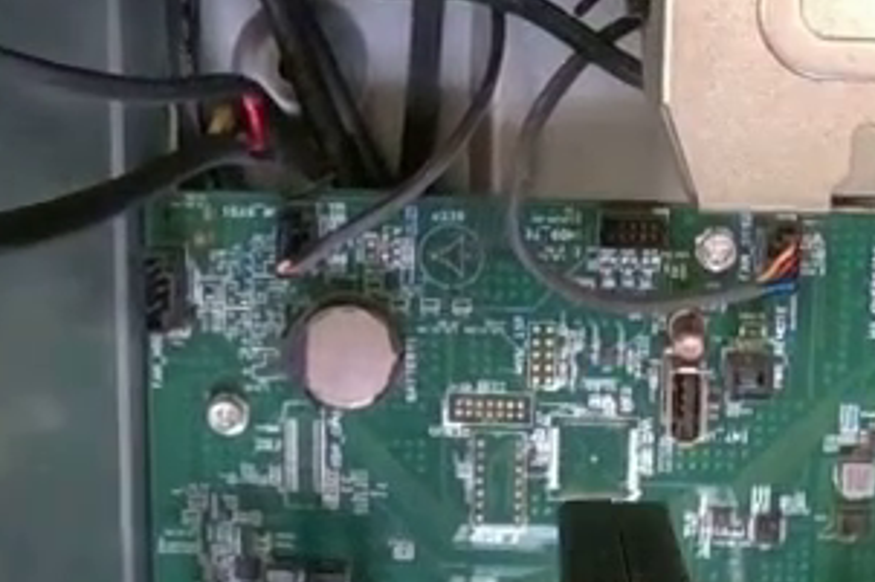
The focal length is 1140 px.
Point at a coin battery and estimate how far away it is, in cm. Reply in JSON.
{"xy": [352, 348], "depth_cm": 21.7}
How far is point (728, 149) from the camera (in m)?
0.132
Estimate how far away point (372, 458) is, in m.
0.225
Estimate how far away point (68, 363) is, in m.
0.195
